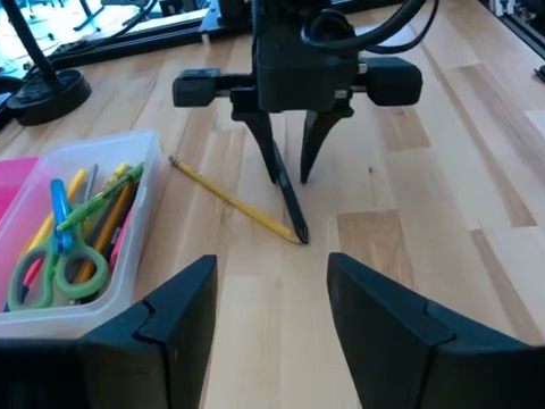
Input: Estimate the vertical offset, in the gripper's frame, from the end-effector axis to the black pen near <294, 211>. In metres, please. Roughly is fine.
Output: You'd move 0.05 metres down.
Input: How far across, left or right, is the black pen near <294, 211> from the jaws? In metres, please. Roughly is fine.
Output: Probably 0.03 metres right.
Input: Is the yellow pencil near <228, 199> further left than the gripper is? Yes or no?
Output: Yes.
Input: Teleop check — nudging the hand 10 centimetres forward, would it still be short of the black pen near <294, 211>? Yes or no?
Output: Yes.
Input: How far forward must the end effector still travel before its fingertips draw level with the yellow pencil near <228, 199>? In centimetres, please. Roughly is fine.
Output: That'd be 23 centimetres.
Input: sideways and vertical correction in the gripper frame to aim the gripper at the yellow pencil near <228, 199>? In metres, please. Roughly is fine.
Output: Move 0.02 metres left and 0.05 metres down.
